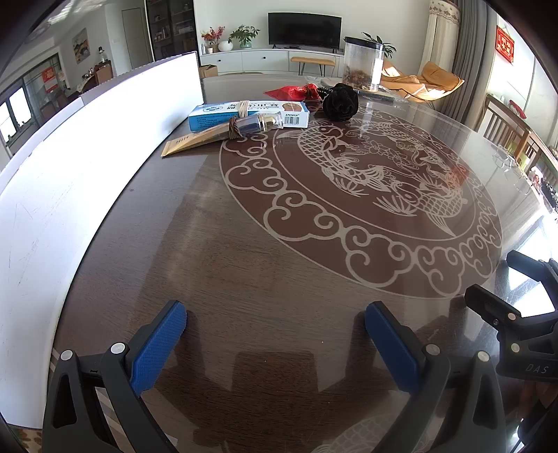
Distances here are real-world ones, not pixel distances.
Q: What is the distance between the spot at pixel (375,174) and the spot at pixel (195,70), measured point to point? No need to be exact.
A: Approximately 31cm
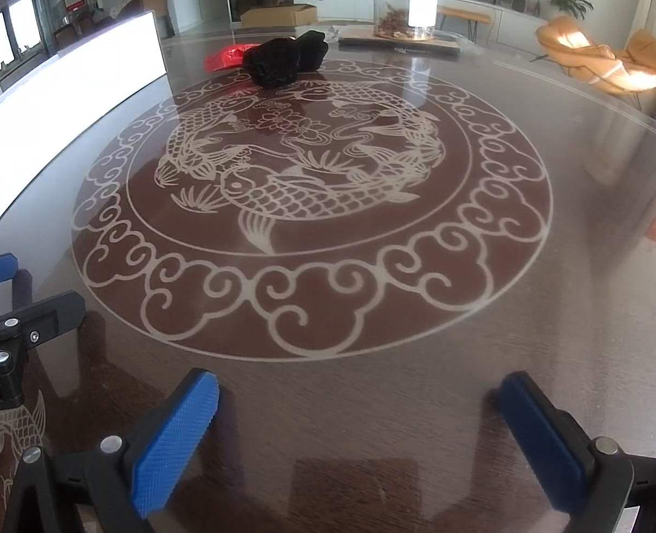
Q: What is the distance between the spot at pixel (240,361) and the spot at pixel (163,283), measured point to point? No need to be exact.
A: Approximately 6cm
